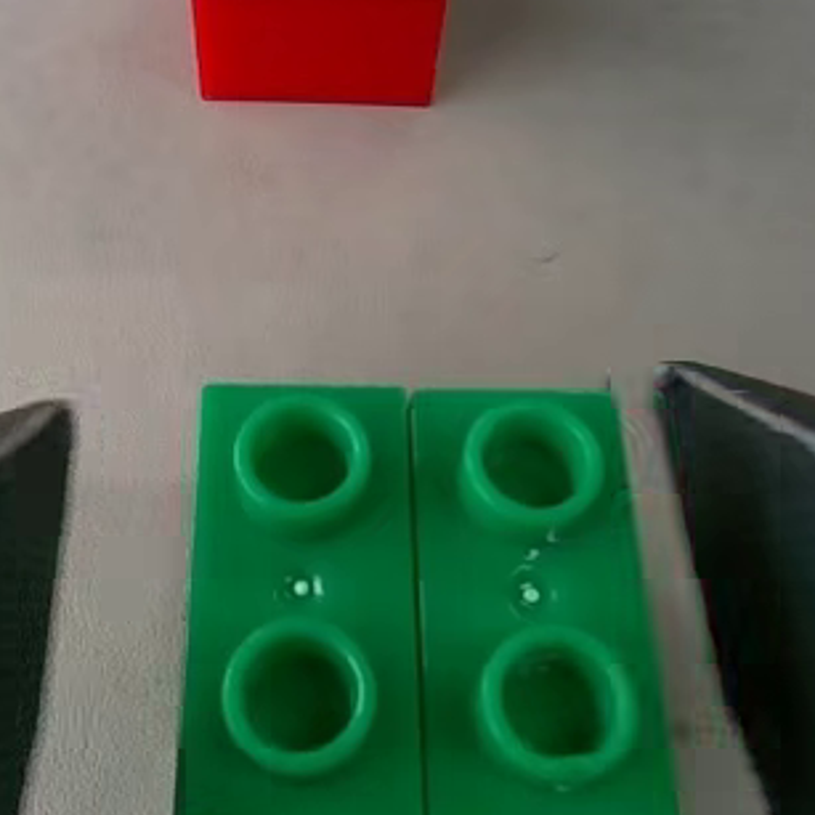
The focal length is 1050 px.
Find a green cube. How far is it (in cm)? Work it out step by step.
Location: (298, 749)
Opposite edges: (189, 629), (415, 629)
Span in pixels = 415 − 189 = 226 px
Physical span ≈ 1.8 cm
Distance from the camera = focal length × physical span / span in pixels = 1050 × 1.8 / 226 = 8.4 cm
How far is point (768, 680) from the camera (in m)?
0.077
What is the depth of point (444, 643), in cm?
8.4
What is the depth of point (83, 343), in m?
0.131
